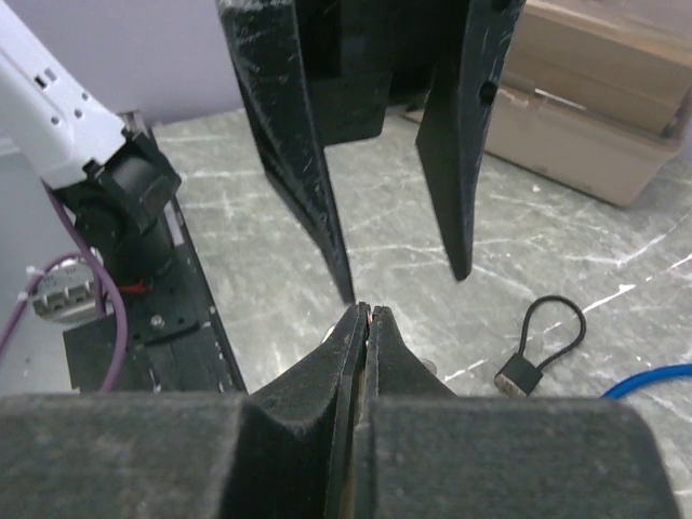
Taking depth into account, what's the distance between the point at (564,127) and the point at (178,304)? Reply in plain English.
=> Roughly 48.6 centimetres in a straight line.
Length of the straight line joining the point at (589,261) and the point at (454,307)? Reply in plain English.
=> Around 18.7 centimetres, point to point.
How far is the point at (654,227) from the point at (121,66)? Reply in plain English.
=> Around 73.3 centimetres, point to point.
I need the depth offset of the point at (654,227) relative to the point at (360,76), please. Reply in plain English.
=> Close to 39.0 centimetres.
Could you estimate how far the point at (454,307) is from the camera? Reply in plain English.
=> 49.0 centimetres or so.
I'm trying to figure out how much farther back the point at (564,127) is than the point at (178,304). Any idea? Reply in plain English.
=> It's 7.7 centimetres deeper.
